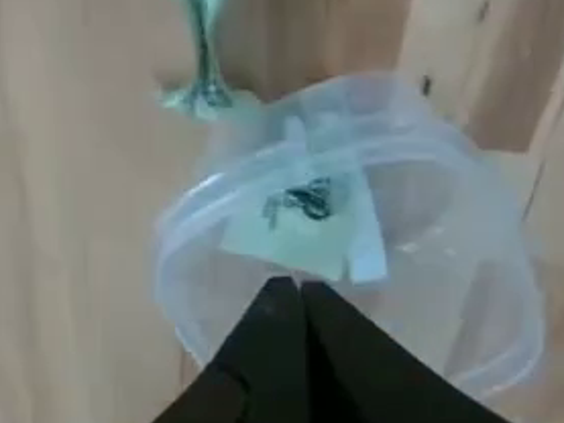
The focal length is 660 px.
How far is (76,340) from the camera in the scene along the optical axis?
9.93 inches

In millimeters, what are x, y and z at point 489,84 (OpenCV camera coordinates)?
(58, -36, 188)

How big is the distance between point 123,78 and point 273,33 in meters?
0.05

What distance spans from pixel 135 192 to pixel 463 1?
4.44 inches

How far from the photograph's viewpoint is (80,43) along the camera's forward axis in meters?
0.18

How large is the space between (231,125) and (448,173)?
0.07 m

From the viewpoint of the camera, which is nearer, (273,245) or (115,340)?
(273,245)

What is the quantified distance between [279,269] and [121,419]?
0.421 feet

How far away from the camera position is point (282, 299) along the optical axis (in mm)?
98

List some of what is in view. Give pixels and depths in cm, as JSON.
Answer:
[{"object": "crumpled sachet", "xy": [202, 25], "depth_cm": 17.7}]

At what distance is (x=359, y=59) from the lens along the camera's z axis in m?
0.18

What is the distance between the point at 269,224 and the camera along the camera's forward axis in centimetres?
19.1

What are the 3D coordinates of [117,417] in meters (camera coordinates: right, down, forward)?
(-0.071, 0.088, 0.279)

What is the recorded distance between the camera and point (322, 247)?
0.660ft

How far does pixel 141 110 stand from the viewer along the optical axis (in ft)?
0.64

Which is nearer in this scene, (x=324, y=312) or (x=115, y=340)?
(x=324, y=312)

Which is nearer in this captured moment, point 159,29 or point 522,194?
point 159,29

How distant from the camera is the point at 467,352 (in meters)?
0.24
